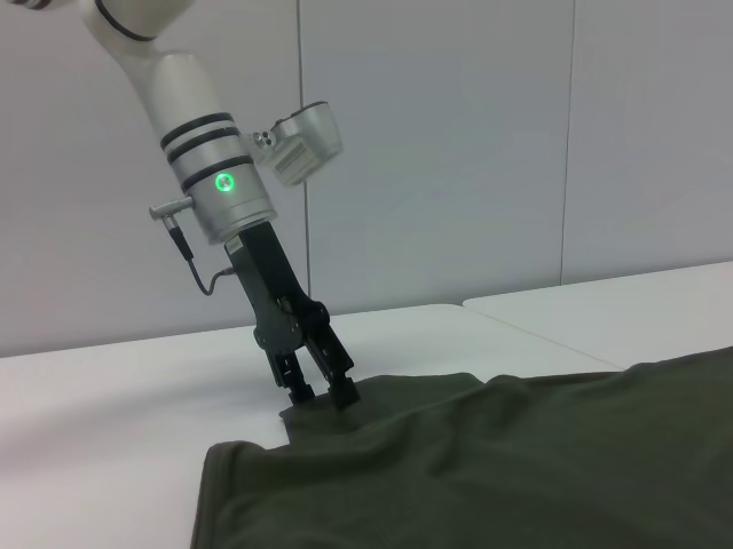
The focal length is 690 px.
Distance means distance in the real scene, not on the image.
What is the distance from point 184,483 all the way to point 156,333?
374 mm

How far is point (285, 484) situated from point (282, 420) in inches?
4.96

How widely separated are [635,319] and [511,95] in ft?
1.112

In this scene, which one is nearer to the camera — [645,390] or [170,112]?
[170,112]

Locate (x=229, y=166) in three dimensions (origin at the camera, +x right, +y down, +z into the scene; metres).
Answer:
(-0.109, -0.084, 0.528)

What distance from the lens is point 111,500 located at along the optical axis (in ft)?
1.478

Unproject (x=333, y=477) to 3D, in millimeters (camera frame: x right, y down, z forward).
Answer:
(-26, 131, 452)

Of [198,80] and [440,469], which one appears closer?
[440,469]

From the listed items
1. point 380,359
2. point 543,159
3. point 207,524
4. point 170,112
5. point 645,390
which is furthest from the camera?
point 543,159

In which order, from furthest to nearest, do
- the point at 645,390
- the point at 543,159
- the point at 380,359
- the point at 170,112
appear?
1. the point at 543,159
2. the point at 380,359
3. the point at 645,390
4. the point at 170,112

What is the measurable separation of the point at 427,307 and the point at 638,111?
1.448 ft

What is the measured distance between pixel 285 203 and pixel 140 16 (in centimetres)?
36.2

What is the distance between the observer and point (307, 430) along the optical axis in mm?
534

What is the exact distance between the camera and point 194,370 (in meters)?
0.696

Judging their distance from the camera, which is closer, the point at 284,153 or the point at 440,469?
the point at 440,469

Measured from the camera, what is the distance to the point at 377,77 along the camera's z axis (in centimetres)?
85.8

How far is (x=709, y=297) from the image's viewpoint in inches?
36.76

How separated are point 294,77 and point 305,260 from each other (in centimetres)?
22.1

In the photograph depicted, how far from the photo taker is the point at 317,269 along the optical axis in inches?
34.70

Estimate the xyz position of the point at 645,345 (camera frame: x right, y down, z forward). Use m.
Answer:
(0.286, 0.074, 0.736)

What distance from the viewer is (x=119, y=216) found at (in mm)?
774

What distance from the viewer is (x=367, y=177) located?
0.882 metres

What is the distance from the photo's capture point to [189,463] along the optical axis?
49.9 cm
